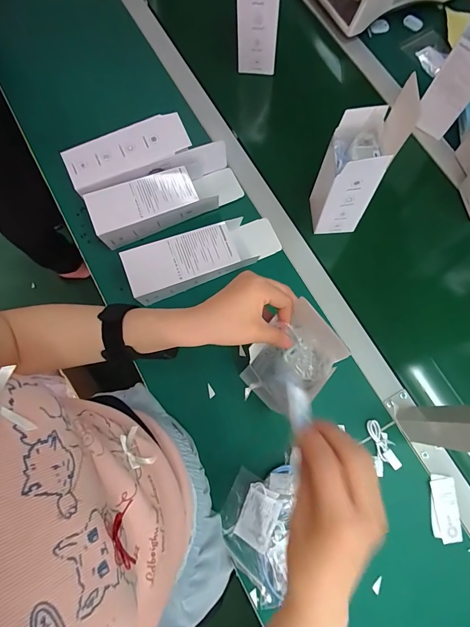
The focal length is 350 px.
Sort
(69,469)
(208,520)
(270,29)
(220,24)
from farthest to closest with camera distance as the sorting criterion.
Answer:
(220,24) > (270,29) > (208,520) > (69,469)

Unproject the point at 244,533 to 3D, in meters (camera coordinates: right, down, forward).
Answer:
(0.014, 0.299, 0.478)

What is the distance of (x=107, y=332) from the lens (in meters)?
0.353

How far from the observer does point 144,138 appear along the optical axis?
558mm

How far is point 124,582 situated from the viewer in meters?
0.225

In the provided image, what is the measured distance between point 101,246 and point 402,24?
0.769m

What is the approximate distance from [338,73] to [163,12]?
2.556 feet

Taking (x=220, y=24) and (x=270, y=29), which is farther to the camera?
(x=220, y=24)

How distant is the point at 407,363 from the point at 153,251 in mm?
770

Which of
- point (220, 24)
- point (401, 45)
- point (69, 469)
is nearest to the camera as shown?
point (69, 469)

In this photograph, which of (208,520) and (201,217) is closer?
(208,520)

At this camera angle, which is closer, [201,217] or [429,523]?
[429,523]

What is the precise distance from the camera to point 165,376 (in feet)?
1.763

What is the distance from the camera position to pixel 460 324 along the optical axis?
2.753ft

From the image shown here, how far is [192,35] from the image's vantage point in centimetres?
125.9

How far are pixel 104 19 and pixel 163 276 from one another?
2.272ft

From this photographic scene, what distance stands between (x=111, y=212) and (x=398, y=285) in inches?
29.38

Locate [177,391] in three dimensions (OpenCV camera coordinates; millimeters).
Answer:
(-85, 118, 535)

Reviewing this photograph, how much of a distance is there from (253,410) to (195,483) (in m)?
0.139

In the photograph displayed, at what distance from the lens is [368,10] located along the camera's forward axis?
0.650 metres

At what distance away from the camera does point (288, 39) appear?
703 millimetres

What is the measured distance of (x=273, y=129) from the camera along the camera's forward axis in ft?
2.883

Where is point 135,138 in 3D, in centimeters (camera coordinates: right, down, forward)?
(-15.4, -27.3, 55.7)
